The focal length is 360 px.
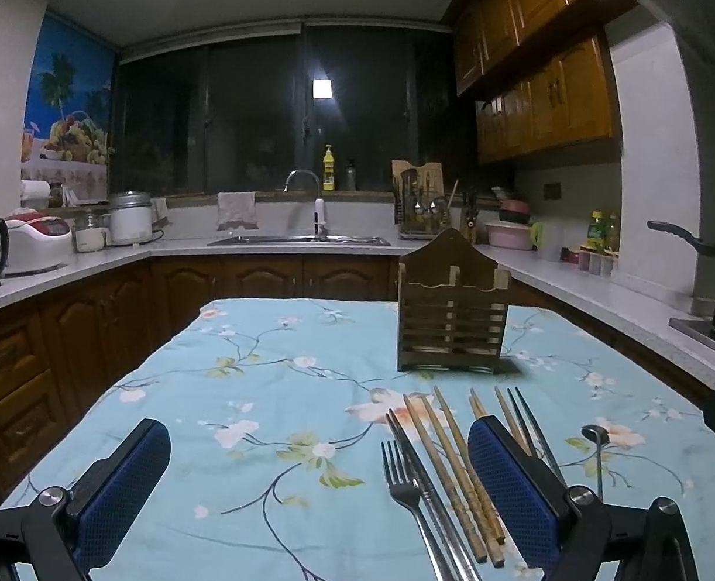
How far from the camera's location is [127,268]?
4.218 ft

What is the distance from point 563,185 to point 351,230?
120.1 centimetres

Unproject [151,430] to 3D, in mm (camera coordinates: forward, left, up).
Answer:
(87, 59, -40)

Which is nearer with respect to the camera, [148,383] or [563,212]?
[148,383]

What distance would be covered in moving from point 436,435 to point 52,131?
226.2 centimetres

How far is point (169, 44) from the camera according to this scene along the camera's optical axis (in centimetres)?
182.1

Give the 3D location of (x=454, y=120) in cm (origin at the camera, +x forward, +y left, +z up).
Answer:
(206.7, -63.5, 108.2)

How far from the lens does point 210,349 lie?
0.50 m

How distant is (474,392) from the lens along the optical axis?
0.41 meters

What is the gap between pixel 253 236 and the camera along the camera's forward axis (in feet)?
6.54

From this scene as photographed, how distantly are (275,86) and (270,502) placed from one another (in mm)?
2352

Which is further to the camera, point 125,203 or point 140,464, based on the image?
point 125,203

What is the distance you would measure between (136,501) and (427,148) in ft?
7.46

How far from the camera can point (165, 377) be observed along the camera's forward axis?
1.315 ft

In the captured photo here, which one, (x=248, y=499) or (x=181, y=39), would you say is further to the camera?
(x=181, y=39)

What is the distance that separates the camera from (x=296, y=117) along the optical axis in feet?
6.72

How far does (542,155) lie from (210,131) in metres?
1.93

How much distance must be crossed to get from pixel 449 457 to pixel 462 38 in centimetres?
223.9

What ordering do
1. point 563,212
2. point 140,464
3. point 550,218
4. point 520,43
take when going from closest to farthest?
point 140,464 < point 520,43 < point 563,212 < point 550,218

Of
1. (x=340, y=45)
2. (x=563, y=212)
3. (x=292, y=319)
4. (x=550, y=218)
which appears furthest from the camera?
(x=340, y=45)

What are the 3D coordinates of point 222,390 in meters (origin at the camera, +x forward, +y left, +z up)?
(0.385, 0.155, -0.115)

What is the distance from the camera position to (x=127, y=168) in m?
2.01

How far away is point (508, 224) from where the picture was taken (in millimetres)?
1761
